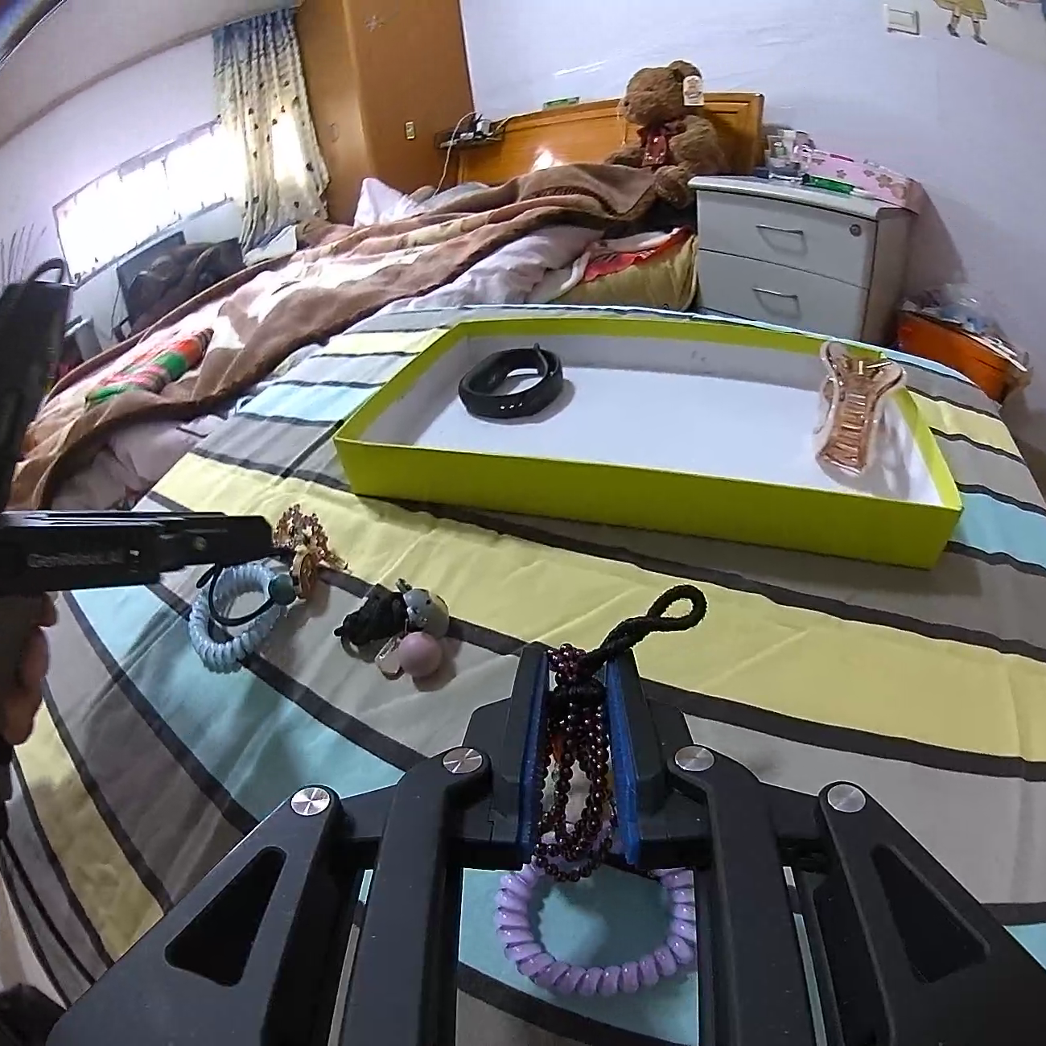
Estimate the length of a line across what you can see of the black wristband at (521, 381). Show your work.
Real span: about 5.9 cm
Edges: (458, 394), (562, 374)
Span in the image = sqrt((562 - 458)^2 + (394 - 374)^2) = 106 px
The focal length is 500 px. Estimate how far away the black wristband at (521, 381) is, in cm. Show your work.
Distance from the camera = focal length * real span / span in the image = 500 * 5.9 / 106 = 27.8 cm
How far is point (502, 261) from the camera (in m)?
0.72
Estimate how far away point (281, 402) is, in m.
0.34
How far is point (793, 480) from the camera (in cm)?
21.1
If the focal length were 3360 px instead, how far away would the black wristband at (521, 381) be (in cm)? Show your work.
Distance from the camera = focal length * real span / span in the image = 3360 * 5.9 / 106 = 187.0 cm
